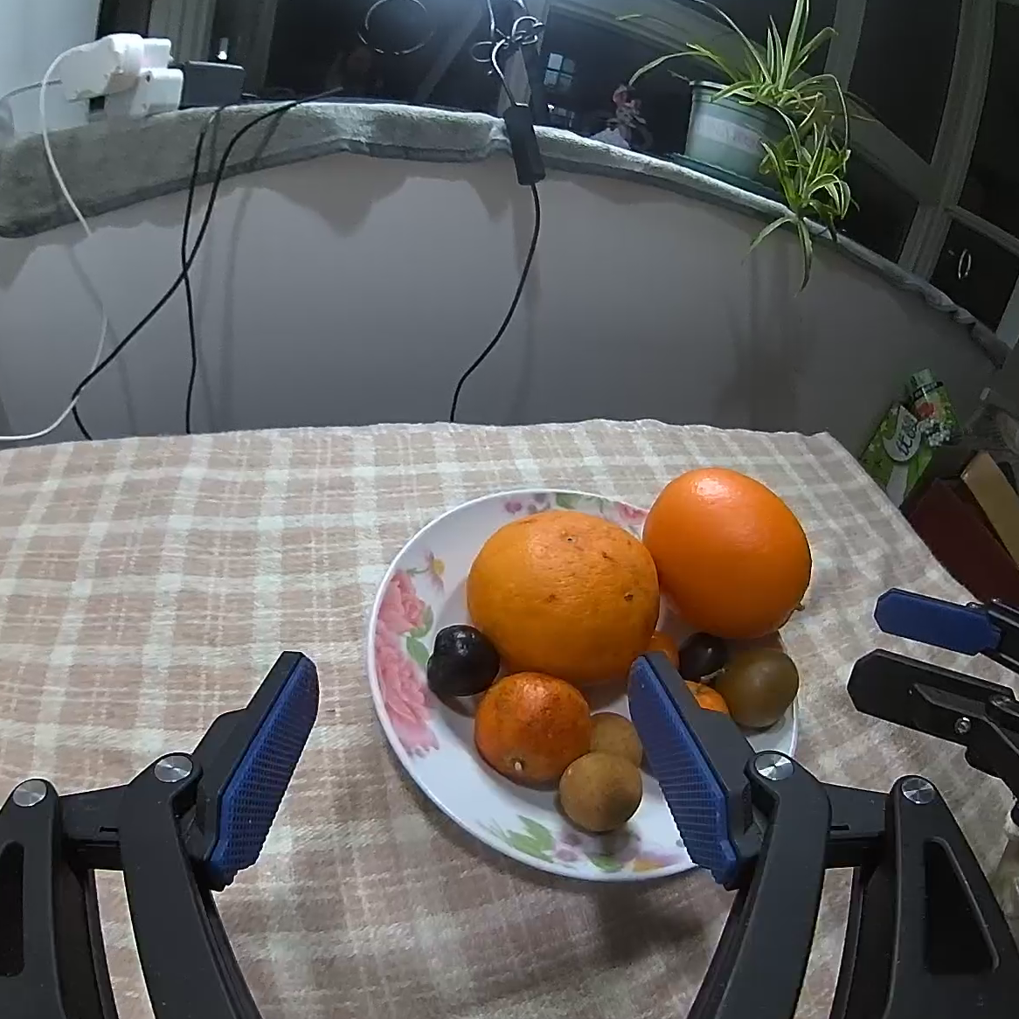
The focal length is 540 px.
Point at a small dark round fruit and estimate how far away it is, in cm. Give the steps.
Position in the image: (462, 665)
Endpoints: (428, 661), (500, 661)
Size in the image = 500 - 428 = 72 px
Real size ≈ 2.5 cm
Depth = focal length × real size / size in the image = 540 × 2.5 / 72 = 18.8 cm
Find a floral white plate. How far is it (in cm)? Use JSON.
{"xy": [423, 586], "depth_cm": 21.6}
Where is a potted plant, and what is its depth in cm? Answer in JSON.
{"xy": [772, 125], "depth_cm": 39.0}
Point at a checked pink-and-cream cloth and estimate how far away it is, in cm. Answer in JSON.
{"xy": [58, 614], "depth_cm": 19.4}
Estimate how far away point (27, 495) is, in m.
0.238
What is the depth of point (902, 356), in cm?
62.1
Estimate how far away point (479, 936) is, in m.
0.138
